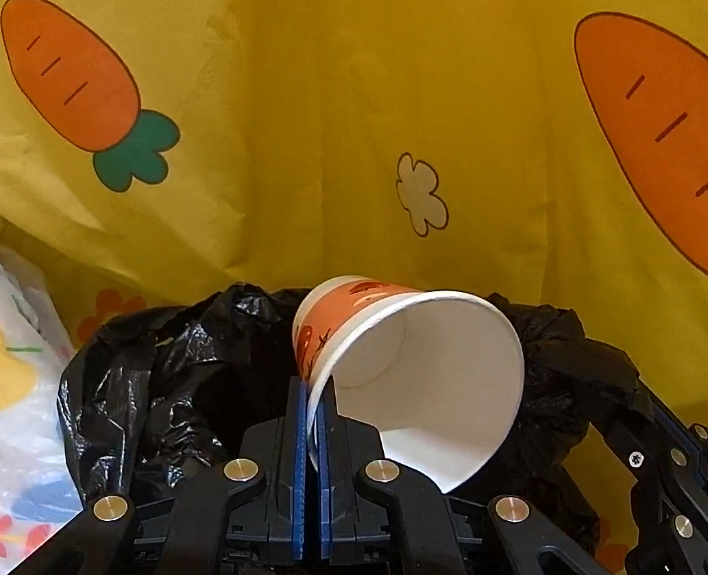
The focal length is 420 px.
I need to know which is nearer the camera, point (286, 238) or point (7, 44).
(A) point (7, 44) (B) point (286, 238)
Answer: (A) point (7, 44)
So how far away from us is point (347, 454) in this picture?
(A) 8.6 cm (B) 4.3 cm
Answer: (A) 8.6 cm
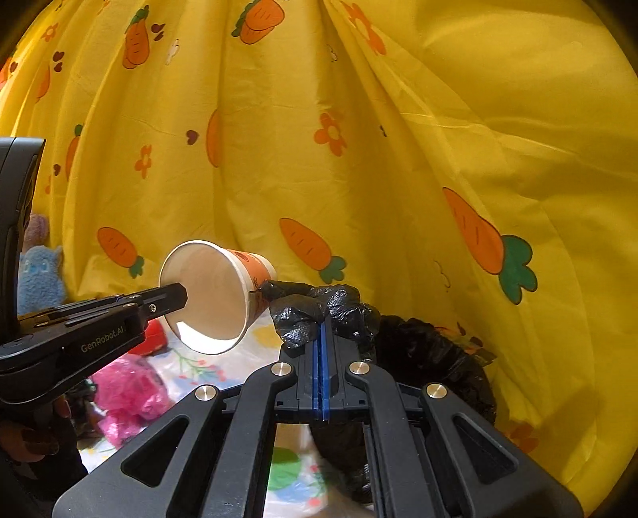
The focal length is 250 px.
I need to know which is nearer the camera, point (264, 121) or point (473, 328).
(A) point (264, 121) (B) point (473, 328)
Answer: (B) point (473, 328)
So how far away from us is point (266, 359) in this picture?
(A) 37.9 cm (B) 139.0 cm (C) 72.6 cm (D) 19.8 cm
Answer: (A) 37.9 cm
